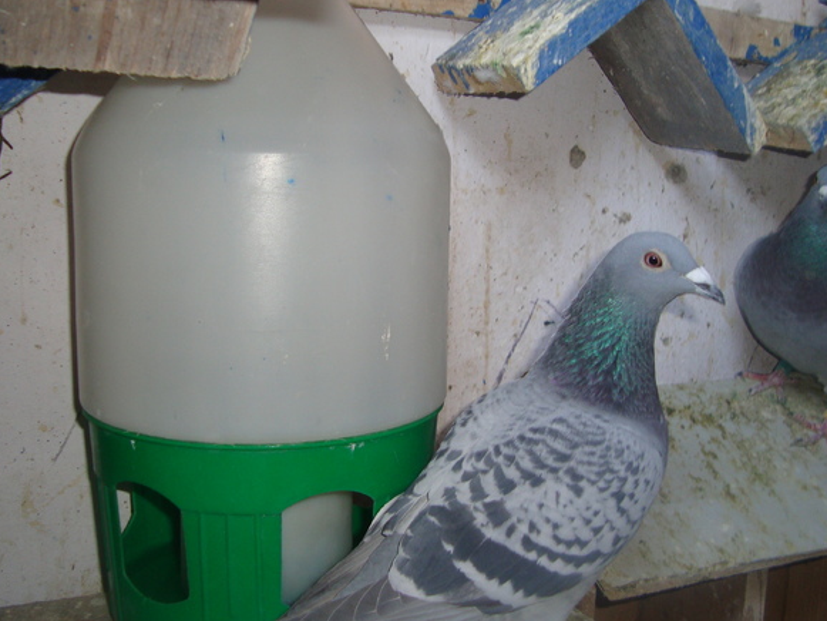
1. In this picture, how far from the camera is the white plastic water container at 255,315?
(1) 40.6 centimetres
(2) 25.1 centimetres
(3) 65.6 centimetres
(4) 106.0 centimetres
(3)
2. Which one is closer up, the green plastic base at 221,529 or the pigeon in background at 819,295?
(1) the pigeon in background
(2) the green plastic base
(2)
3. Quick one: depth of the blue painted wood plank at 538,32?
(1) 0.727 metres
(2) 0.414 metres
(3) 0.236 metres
(1)
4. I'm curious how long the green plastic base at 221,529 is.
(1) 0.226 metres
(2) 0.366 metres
(1)
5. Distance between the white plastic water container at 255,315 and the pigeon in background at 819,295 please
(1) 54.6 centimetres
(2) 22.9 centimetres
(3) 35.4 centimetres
(1)
